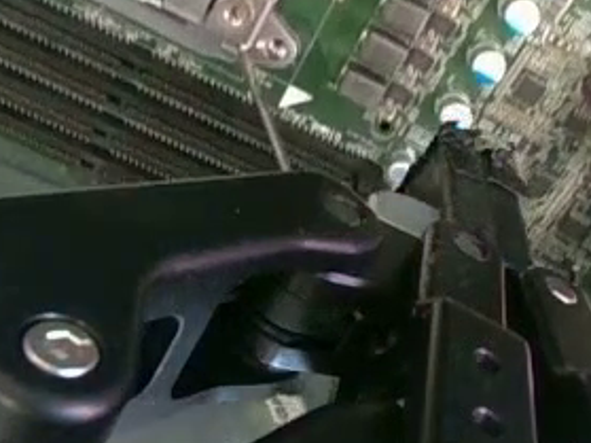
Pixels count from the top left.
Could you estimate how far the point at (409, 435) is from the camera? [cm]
7.8
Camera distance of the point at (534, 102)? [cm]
20.2
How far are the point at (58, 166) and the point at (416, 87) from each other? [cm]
9.5
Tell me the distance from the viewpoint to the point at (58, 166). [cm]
22.7
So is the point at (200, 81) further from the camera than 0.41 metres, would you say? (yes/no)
no
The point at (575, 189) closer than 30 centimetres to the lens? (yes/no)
yes
